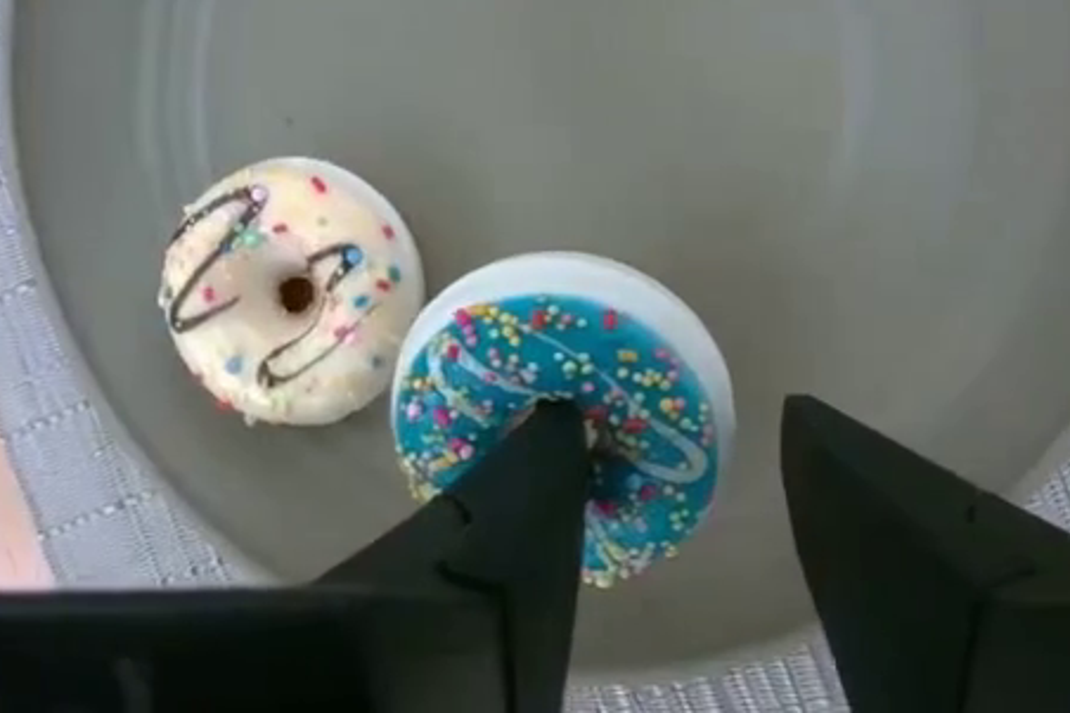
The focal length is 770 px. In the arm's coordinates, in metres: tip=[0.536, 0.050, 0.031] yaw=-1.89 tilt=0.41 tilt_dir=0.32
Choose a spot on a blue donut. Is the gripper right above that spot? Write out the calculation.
Blue donut: at (526, 349)
Where the gripper would land: (684, 421)
Gap right in the image ≈ -0.017 m
Gap up in the image ≈ 0.012 m
Image right, in the arm's axes = (cos(yaw), sin(yaw)) = (cos(-1.89), sin(-1.89)) = (-0.314, -0.949)
Image up, in the arm's axes = (-sin(yaw), cos(yaw)) = (0.949, -0.314)
Move = gap right × image right + gap up × image up = -0.017 × (-0.314, -0.949) + 0.012 × (0.949, -0.314) = (0.017, 0.012) m
New position = tip + move = (0.536, 0.050) + (0.017, 0.012) = (0.553, 0.062) m
Distance to move = √(0.017² + 0.012²) = 0.021 m
Lined up (within 0.02 m)? 0.021 ≥ 0.02, so no
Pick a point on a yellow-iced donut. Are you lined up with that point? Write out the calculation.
Yellow-iced donut: at (289, 273)
Where the gripper would land: (684, 421)
Gap right in the image ≈ -0.074 m
Gap up in the image ≈ 0.021 m
Image right, in the arm's axes = (cos(yaw), sin(yaw)) = (cos(-1.89), sin(-1.89)) = (-0.314, -0.949)
Image up, in the arm's axes = (-sin(yaw), cos(yaw)) = (0.949, -0.314)
Move = gap right × image right + gap up × image up = -0.074 × (-0.314, -0.949) + 0.021 × (0.949, -0.314) = (0.043, 0.064) m
New position = tip + move = (0.536, 0.050) + (0.043, 0.064) = (0.579, 0.114) m
Distance to move = √(0.043² + 0.064²) = 0.077 m
Lined up (within 0.02 m)? 0.077 ≥ 0.02, so no
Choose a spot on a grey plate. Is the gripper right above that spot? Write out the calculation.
Grey plate: at (884, 143)
Where the gripper would land: (684, 421)
Gap right in the image ≈ 0.029 m
Gap up in the image ≈ 0.043 m
Image right, in the arm's axes = (cos(yaw), sin(yaw)) = (cos(-1.89), sin(-1.89)) = (-0.314, -0.949)
Image up, in the arm's axes = (-sin(yaw), cos(yaw)) = (0.949, -0.314)
Move = gap right × image right + gap up × image up = 0.029 × (-0.314, -0.949) + 0.043 × (0.949, -0.314) = (0.032, -0.041) m
New position = tip + move = (0.536, 0.050) + (0.032, -0.041) = (0.568, 0.009) m
Distance to move = √(0.032² + (-0.041)²) = 0.052 m
Lined up (within 0.02 m)? 0.052 ≥ 0.02, so no
